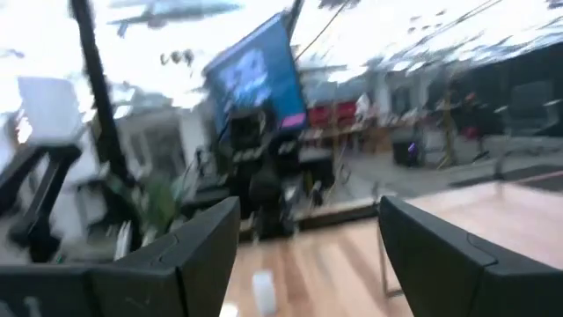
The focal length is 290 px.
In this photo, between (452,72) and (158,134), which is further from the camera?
(452,72)

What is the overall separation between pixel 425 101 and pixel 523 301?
4.677 meters

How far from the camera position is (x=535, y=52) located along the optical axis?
3.391 m

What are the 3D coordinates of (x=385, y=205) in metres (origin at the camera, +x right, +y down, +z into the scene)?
(0.036, 0.016, 0.101)

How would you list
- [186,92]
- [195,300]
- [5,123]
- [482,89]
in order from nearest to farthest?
[195,300] < [5,123] < [186,92] < [482,89]

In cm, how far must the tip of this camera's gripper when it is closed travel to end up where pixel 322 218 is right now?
72.0

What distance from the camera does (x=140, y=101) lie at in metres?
3.274

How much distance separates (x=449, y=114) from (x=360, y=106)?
1.238m

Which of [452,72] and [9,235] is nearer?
[9,235]

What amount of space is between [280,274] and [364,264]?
160mm

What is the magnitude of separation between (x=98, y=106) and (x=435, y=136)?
14.167ft

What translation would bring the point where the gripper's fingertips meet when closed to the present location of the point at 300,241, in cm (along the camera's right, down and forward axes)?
(2.7, 17.3, 56.8)

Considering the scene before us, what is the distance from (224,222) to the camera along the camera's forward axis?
0.084 metres

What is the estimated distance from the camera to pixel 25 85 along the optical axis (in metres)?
2.247

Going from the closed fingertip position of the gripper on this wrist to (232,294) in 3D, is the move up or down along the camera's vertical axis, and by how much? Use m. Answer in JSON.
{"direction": "down", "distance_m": 0.216}

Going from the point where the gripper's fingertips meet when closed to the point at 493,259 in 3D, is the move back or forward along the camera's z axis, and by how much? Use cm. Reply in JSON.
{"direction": "back", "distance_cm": 4.9}

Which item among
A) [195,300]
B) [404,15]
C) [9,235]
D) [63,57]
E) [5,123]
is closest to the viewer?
[195,300]

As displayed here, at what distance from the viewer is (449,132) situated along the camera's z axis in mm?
3996

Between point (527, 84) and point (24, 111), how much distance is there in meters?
5.149

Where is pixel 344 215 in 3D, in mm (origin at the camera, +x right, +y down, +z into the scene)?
(168, 153, 804)

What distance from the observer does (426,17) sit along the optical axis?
4.080 m

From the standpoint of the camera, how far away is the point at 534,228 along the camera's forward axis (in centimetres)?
56.1

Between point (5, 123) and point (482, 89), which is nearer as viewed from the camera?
point (5, 123)

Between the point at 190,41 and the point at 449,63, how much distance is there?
3.514 meters

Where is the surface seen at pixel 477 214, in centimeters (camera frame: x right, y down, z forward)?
(45.6, 12.6, 66.8)

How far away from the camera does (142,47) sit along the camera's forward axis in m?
3.296

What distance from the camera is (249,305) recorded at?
1.517 ft
